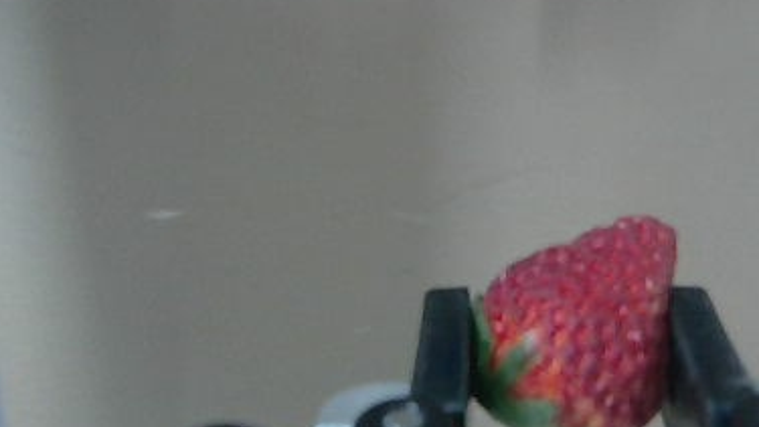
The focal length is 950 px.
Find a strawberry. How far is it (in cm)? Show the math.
Pixel: (571, 326)
Edge pixels: (478, 335), (666, 335)
Span in the image = 666 - 478 = 188 px
True span ≈ 2.8 cm
Depth = focal length * true span / span in the image = 950 * 2.8 / 188 = 14.1 cm
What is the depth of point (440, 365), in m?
0.127
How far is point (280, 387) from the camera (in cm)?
25.2
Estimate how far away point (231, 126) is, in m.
0.221
